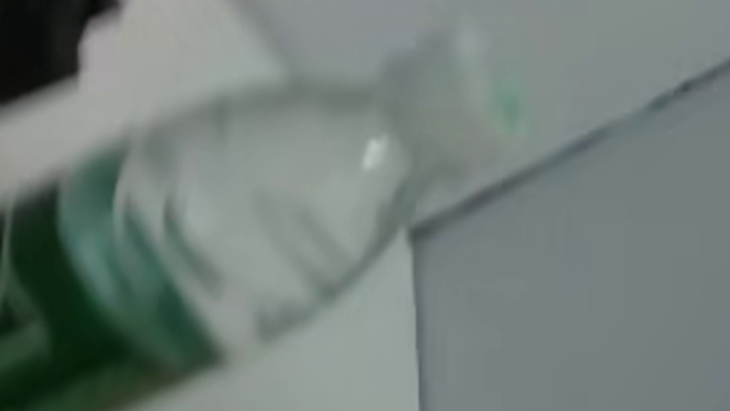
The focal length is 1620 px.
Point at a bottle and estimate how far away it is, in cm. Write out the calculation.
Position in the image: (191, 243)
Opposite edges: (94, 155), (211, 367)
Span in the image = √((211 - 94)² + (367 - 155)²) = 242 px
True span ≈ 5.6 cm
Depth = focal length × true span / span in the image = 1620 × 5.6 / 242 = 37.5 cm
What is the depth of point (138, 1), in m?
0.725
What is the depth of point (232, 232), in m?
0.359
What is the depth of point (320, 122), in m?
0.366
